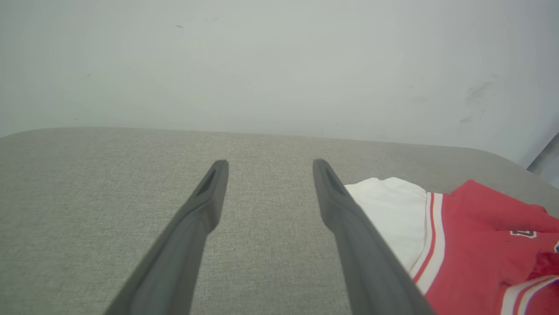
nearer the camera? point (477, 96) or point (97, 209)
Point (97, 209)
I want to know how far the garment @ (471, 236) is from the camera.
0.234 m
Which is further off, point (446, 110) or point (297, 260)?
Point (446, 110)
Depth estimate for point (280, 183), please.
0.286 m
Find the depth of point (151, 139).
0.355 m
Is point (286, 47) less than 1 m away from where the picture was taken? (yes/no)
Yes
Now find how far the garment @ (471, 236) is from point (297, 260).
0.209 m
